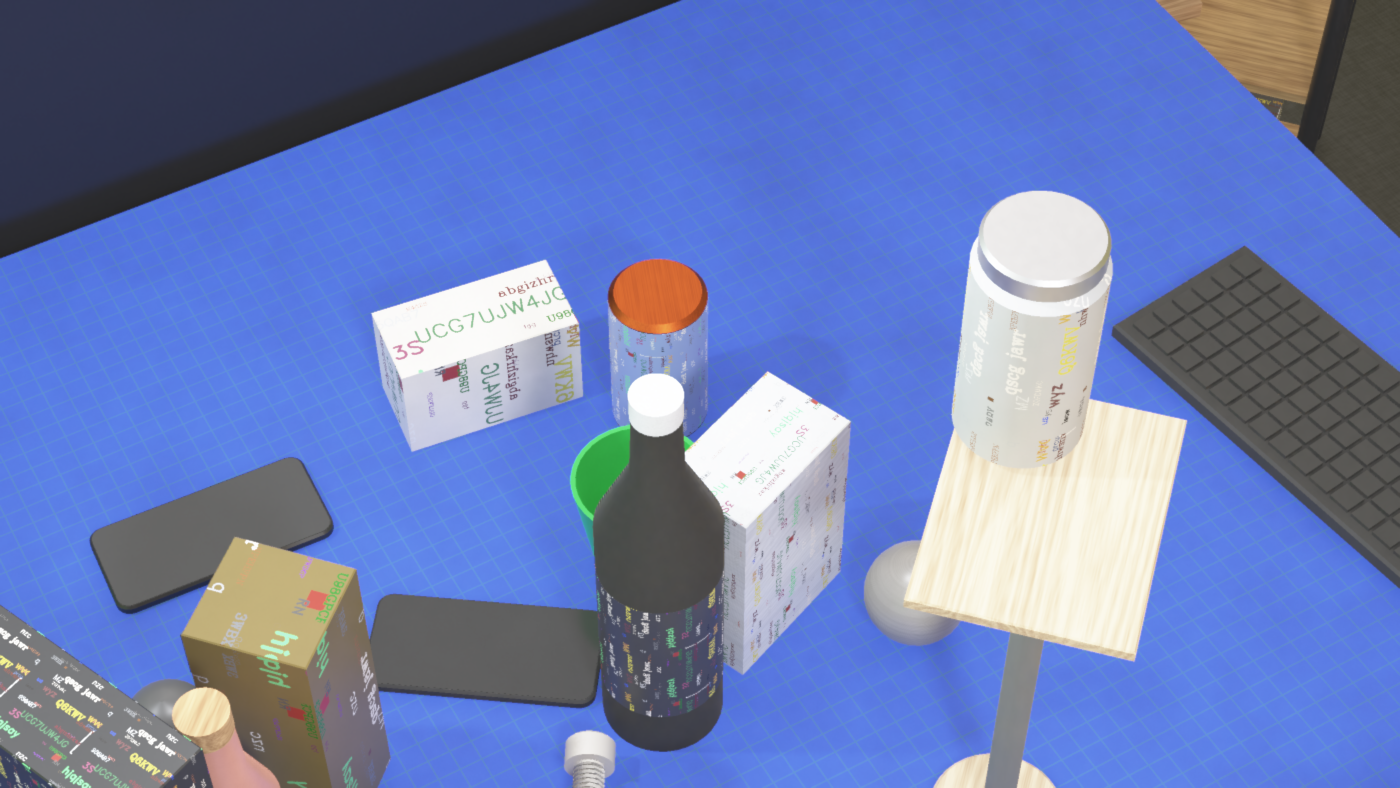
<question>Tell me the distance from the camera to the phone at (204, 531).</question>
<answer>The phone at (204, 531) sits about 1.66 m away.</answer>
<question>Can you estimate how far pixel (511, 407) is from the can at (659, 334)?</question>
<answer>About 0.15 m.</answer>
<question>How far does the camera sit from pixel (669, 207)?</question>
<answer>About 1.86 m.</answer>
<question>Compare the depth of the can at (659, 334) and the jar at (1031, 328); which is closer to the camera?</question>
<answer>The jar is closer.</answer>
